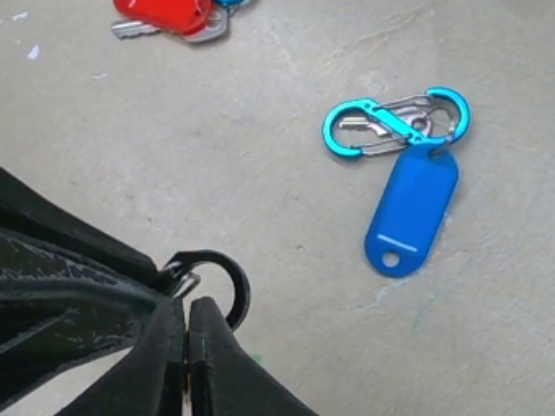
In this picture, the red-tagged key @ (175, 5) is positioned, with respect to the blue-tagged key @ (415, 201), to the left.
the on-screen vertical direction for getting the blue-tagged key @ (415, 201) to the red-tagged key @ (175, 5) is up
